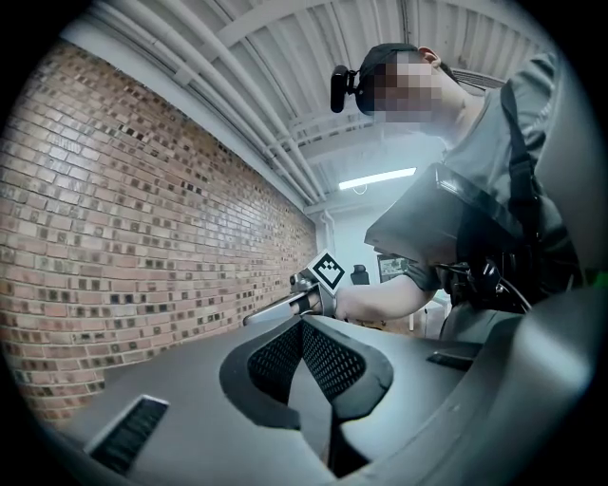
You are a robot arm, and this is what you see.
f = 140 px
1. Which is farther out, the spot at (256, 227) or the spot at (291, 151)?
spot at (291, 151)
2. Which is farther out, the spot at (197, 315) or the spot at (362, 172)?
spot at (362, 172)
3. Which is farther out, the spot at (366, 157) or the spot at (250, 280)?
spot at (366, 157)
4. I'd like the distance from the camera to the spot at (389, 272). (Unit: metres) Leave out the unit.
3.06
5. how far is it the spot at (256, 227) to the spot at (366, 157)
(Unit: metres) Leave out the unit.
2.07
